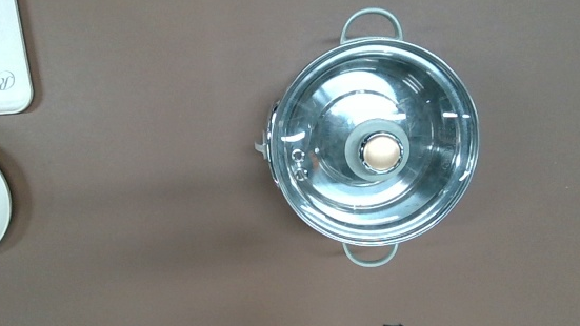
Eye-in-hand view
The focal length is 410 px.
| camera depth of the pot | 0.423 m. |
| the pot real width | 0.240 m. |
